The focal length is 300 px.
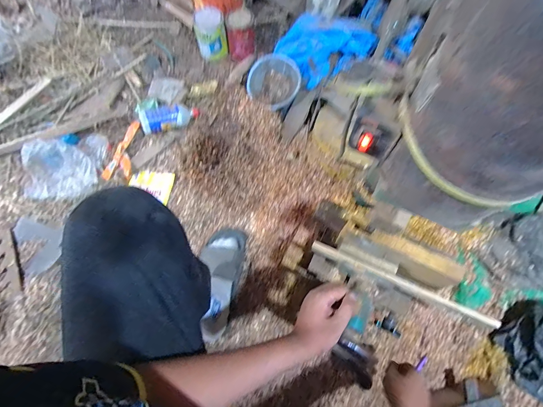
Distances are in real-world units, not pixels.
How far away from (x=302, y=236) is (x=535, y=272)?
1.799 feet

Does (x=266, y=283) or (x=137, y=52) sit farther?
(x=137, y=52)

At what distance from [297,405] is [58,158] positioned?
0.99 meters

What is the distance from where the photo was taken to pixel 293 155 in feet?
2.93

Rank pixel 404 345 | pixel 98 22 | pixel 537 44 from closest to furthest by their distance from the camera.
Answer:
1. pixel 537 44
2. pixel 404 345
3. pixel 98 22

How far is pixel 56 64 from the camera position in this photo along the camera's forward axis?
1.04 meters

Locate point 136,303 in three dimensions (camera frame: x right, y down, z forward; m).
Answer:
(-0.177, 0.130, 0.389)

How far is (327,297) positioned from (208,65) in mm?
960

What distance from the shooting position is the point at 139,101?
1.03m

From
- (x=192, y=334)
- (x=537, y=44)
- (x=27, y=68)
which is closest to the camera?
(x=537, y=44)

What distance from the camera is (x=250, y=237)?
0.82m

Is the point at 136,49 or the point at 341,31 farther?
the point at 136,49

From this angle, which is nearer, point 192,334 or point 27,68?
point 192,334

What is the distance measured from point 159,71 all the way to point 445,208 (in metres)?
1.11

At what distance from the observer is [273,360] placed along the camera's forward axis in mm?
451

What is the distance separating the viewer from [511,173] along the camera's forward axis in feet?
0.59

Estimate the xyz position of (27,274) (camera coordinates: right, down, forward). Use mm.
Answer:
(-688, 201, 839)

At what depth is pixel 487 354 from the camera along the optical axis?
72.2 cm

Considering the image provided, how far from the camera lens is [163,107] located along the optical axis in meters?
0.98

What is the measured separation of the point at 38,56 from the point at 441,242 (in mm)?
1432

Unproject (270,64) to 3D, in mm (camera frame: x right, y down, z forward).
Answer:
(-4, -467, 999)

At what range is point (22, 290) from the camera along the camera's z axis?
0.82 meters

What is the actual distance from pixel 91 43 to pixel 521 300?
1.59 metres
